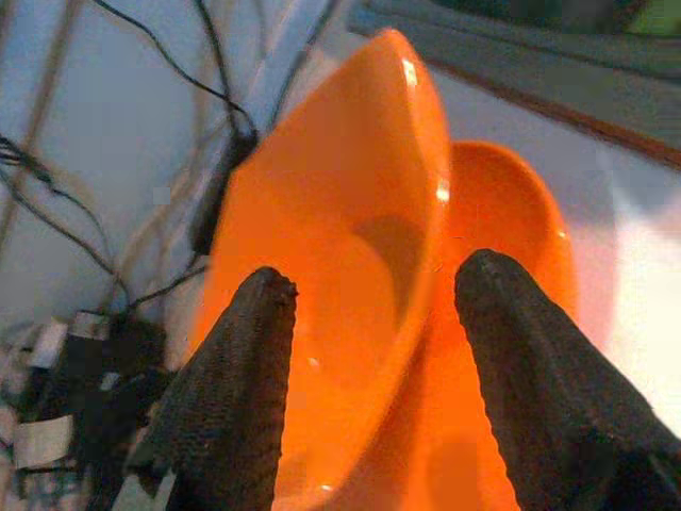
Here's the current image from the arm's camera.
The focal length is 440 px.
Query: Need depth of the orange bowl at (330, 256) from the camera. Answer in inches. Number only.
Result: 9.4
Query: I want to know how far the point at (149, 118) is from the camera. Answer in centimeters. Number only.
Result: 42.7
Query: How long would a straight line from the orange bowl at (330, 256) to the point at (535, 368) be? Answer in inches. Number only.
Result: 7.0
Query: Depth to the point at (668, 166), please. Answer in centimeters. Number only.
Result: 13.3
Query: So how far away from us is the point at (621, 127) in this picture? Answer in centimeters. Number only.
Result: 15.0
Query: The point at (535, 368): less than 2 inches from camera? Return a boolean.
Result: False
